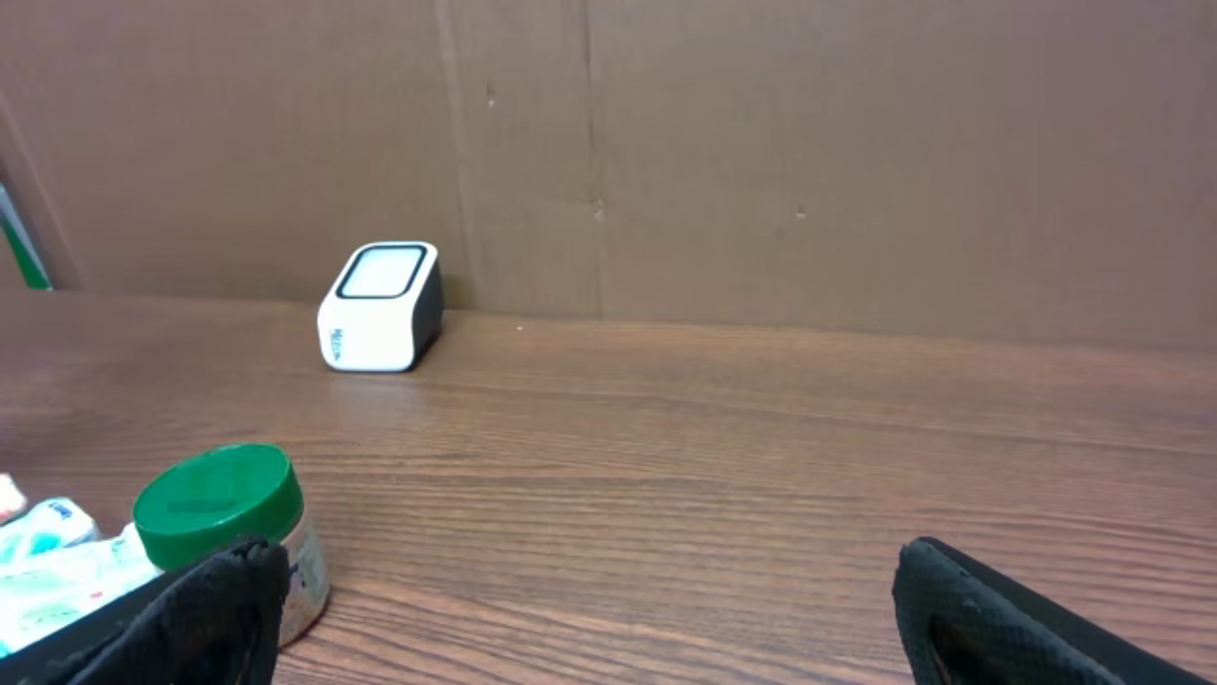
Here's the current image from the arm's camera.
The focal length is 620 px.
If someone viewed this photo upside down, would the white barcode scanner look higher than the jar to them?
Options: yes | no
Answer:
no
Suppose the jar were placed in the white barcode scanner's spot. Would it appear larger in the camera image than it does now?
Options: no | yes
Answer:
no
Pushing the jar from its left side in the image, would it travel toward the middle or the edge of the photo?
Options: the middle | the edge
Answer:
the middle
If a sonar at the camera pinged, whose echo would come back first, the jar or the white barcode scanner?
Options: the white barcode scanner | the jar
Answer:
the jar
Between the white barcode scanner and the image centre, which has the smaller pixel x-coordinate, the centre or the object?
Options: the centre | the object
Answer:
the object
